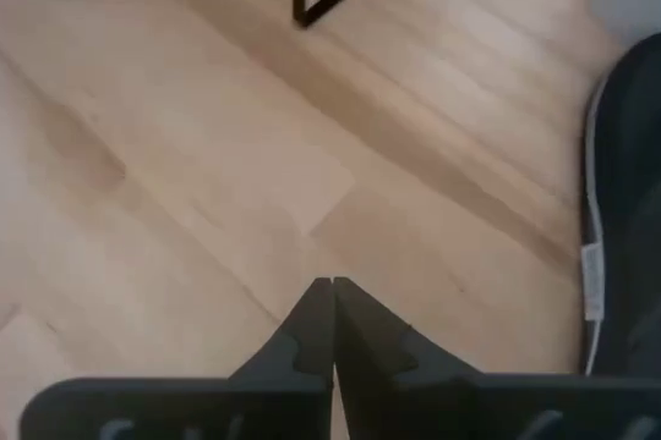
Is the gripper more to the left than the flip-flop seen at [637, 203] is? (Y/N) Y.
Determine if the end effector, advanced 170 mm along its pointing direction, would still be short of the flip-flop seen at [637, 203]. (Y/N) N.
